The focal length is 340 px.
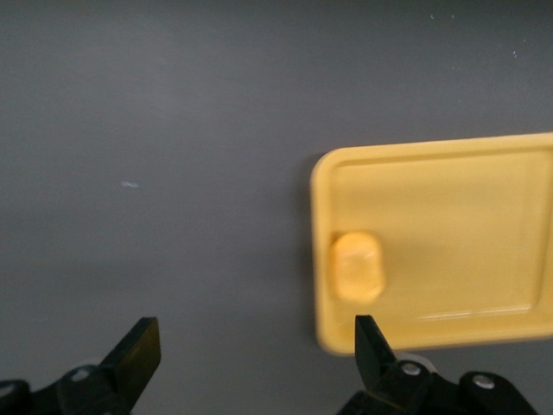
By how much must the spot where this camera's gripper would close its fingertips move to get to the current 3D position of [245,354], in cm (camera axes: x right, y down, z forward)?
(-3.5, 13.1, 28.7)

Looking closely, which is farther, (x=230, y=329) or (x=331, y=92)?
(x=230, y=329)

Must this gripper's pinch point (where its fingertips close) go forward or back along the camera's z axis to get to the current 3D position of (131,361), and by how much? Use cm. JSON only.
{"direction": "back", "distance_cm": 4.1}

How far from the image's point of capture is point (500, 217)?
417 millimetres

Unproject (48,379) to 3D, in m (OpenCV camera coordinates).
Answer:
(-0.311, 0.227, 0.449)

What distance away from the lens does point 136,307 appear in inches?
16.93

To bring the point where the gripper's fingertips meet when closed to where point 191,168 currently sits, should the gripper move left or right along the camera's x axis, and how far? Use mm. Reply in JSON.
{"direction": "left", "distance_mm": 93}

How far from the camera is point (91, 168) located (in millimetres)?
388

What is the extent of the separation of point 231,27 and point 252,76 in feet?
0.181

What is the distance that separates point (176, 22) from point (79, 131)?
0.538 feet

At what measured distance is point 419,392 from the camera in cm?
9.4

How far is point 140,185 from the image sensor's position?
0.395 metres

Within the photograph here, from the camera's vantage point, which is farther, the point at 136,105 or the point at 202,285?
the point at 202,285

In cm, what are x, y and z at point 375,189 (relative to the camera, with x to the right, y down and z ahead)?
(11.6, -2.6, 40.4)

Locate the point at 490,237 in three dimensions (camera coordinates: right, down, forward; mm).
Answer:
(268, 33, 422)

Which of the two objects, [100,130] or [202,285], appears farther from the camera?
[202,285]

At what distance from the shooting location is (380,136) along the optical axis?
1.285ft

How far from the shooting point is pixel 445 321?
441 millimetres

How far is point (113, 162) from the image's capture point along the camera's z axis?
388 mm

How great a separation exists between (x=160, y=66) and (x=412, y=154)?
0.978 feet

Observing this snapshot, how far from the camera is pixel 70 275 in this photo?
0.417 meters

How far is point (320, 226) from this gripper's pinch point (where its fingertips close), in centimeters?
23.3

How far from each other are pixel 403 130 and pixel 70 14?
0.387 meters

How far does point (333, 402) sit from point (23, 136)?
523mm

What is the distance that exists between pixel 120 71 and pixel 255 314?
1.085 feet
